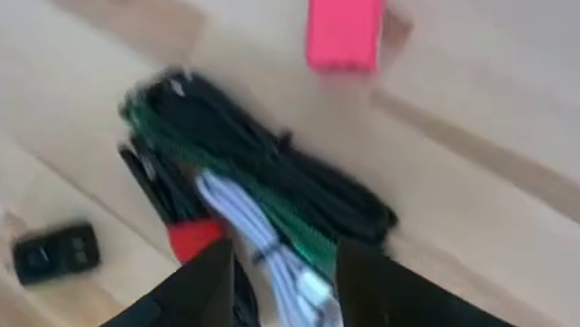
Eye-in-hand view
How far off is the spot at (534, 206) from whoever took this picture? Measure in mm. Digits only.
223
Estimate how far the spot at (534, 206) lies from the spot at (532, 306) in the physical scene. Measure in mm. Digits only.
47
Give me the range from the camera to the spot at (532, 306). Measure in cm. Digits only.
22.2
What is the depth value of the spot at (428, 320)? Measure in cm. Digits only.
6.8
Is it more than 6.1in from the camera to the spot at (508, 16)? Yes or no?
Yes.
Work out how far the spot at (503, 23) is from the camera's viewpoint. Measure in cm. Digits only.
22.7
